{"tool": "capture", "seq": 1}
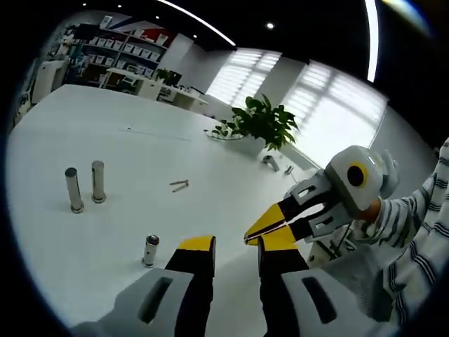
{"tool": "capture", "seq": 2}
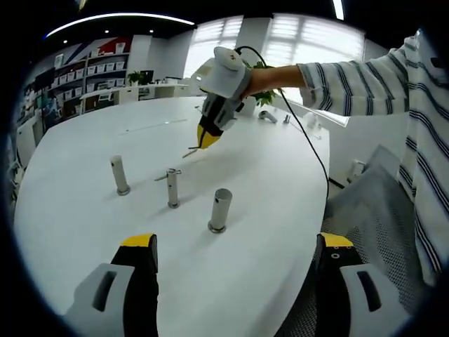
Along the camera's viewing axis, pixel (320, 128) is 5 feet out.
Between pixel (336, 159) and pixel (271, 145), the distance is 7 feet.
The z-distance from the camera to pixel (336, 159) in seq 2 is 7 feet.
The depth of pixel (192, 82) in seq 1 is 14 feet.
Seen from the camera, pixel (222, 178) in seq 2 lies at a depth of 1 foot.
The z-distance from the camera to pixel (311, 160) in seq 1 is 7 feet.
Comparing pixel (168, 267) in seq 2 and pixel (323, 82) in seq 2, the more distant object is pixel (323, 82) in seq 2.
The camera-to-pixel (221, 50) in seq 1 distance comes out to 12 feet.
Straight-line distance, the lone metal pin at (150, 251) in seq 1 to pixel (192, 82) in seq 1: 18 feet.
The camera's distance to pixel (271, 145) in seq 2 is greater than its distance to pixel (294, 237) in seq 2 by 1 foot.
